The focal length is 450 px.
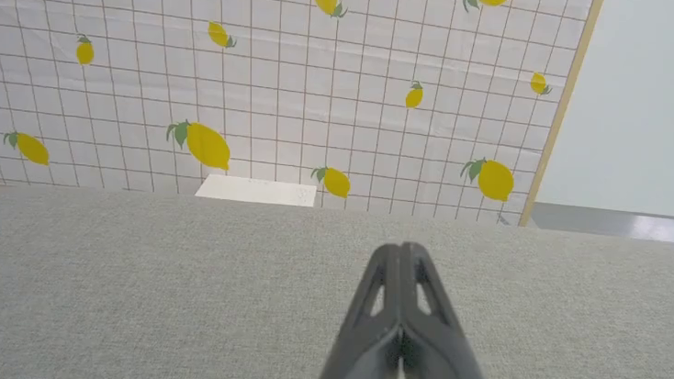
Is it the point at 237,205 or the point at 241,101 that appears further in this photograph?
the point at 241,101

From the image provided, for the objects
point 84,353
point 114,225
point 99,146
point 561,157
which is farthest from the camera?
point 561,157

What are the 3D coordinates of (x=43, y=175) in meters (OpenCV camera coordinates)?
(-0.569, -0.025, 0.930)

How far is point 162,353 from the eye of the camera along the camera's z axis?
24.8cm

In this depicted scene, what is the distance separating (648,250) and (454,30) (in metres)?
0.515

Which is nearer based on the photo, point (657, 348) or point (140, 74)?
point (657, 348)

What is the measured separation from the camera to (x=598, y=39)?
93.1 cm

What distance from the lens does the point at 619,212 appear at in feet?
3.658

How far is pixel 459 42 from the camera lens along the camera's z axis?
0.796 m

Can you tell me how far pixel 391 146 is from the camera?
34.83 inches

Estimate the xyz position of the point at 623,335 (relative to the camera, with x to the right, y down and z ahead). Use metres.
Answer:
(0.197, 0.100, 0.286)

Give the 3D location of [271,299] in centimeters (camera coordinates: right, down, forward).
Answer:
(-4.3, 7.1, 29.4)

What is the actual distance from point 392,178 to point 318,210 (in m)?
0.519

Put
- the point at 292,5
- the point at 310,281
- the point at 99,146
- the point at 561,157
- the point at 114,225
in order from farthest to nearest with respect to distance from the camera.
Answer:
the point at 561,157
the point at 99,146
the point at 292,5
the point at 114,225
the point at 310,281

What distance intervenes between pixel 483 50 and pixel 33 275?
0.737 m

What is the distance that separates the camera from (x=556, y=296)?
1.046ft

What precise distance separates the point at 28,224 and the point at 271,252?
0.614 ft

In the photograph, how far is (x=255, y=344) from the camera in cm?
25.9

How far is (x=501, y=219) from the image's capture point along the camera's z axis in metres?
0.940

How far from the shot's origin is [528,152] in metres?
0.874

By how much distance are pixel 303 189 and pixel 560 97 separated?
52.0cm

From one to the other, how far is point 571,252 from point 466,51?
515 mm

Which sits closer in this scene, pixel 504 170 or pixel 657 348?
pixel 657 348
